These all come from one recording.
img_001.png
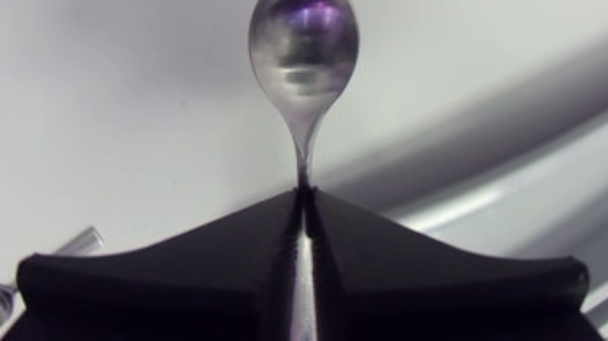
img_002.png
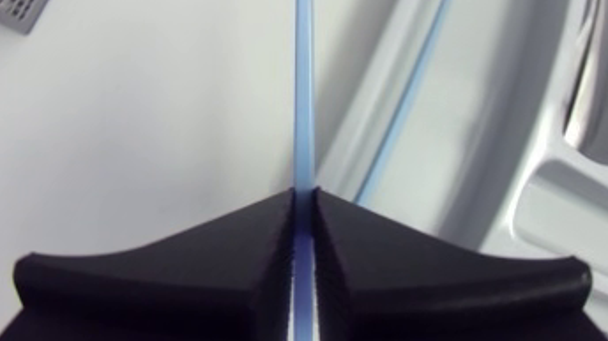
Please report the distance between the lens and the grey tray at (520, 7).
approximately 21.0 cm

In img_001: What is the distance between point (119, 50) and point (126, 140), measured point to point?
approximately 4.4 cm

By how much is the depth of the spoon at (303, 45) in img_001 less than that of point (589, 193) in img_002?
9.1 cm

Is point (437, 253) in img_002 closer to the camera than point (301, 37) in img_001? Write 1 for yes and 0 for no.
1

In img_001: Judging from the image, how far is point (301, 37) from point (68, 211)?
approximately 17.0 cm

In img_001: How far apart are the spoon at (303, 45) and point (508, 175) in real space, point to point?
approximately 15.4 cm

